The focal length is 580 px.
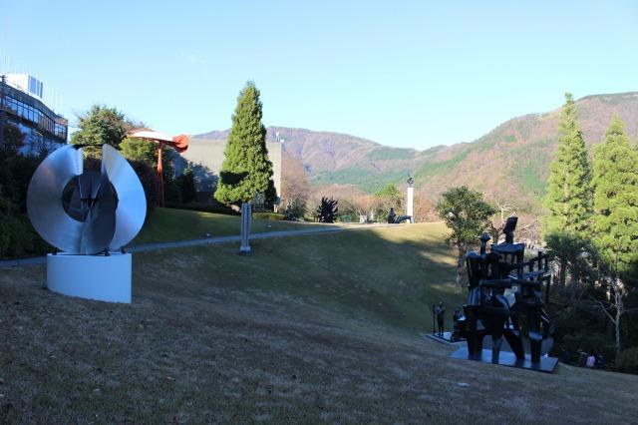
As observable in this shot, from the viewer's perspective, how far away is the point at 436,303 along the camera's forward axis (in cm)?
3161

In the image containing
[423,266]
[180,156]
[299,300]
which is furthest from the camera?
[180,156]

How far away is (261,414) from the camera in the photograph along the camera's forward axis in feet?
20.9

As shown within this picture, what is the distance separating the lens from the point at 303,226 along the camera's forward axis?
1737 inches

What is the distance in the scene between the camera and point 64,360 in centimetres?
728

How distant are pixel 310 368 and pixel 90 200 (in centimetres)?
747

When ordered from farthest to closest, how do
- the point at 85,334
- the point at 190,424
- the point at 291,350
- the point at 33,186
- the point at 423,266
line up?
the point at 423,266
the point at 33,186
the point at 291,350
the point at 85,334
the point at 190,424

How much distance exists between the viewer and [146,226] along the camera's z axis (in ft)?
105

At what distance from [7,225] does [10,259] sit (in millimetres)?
1221

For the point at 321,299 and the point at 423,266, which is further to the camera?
the point at 423,266

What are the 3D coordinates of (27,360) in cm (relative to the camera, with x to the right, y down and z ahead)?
(-350, 178, 700)

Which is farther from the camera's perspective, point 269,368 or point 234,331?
point 234,331

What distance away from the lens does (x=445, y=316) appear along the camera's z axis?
29703mm

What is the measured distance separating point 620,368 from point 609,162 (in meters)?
14.6

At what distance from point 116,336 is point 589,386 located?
10.6 metres

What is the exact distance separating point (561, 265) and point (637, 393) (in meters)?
23.9

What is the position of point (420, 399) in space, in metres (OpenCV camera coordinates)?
(1.47, 2.71, 8.46)

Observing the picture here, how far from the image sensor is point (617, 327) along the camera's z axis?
29188 millimetres

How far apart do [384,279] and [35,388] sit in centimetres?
2775

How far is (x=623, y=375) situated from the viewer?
1891 centimetres

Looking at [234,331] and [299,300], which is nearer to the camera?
[234,331]

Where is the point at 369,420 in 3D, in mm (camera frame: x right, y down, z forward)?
(584, 2412, 6766)

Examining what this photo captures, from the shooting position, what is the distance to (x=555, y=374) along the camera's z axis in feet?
49.3
